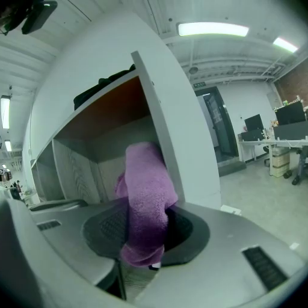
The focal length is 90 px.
**Estimate how far from the lens pixel (79, 195) is. Spell it out.**
One hundred eighty-seven millimetres

**How much distance lies between the cloth near (146, 192) and pixel (79, 195), point to point? Spell it out.**
Two hundred thirty-two millimetres

**Quick one: depth of the cloth near (146, 192)? Spell it out.**
Eighty millimetres

**I'd like to know the distance between pixel (150, 190) and pixel (211, 87). Spell it out.**
Three thousand seven hundred nineteen millimetres

